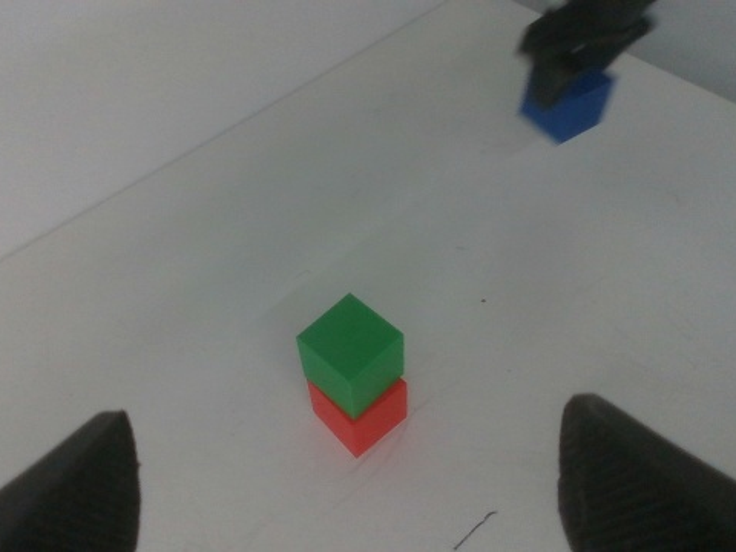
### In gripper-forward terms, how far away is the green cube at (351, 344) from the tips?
approx. 30.5 cm

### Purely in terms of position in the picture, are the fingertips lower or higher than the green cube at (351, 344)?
lower

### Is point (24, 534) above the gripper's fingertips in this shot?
no

